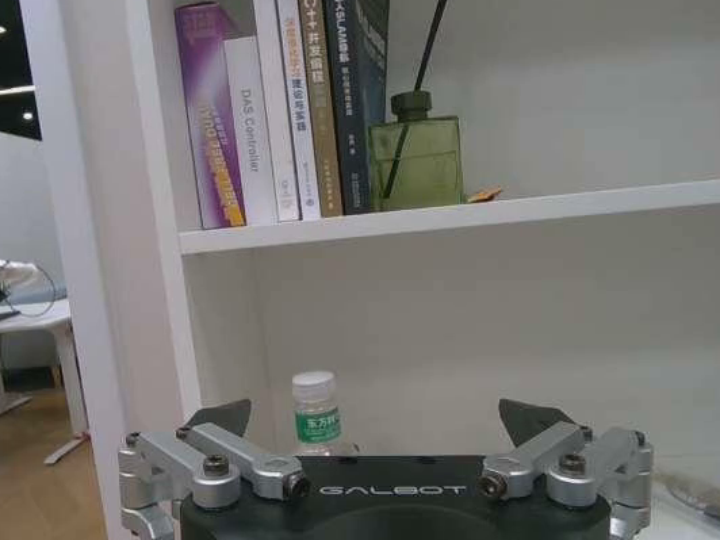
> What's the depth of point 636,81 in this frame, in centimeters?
64.1 centimeters
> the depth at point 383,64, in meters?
0.632 meters
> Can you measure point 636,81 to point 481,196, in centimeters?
33.1 centimeters
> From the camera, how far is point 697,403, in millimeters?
675 millimeters
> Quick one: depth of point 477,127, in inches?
25.9 inches
